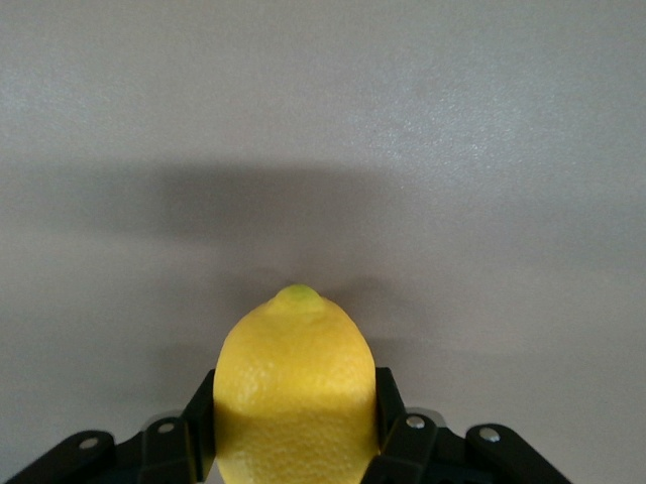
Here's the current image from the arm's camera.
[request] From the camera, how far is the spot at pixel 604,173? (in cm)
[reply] About 15.5 centimetres.
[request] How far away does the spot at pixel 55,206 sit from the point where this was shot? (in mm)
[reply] About 167 millimetres.
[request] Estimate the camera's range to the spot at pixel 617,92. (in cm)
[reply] About 14.8 centimetres.
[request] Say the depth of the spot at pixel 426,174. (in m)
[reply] About 0.158 metres.
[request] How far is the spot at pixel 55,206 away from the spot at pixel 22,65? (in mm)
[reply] About 57 millimetres.
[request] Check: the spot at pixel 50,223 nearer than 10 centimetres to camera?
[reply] No.
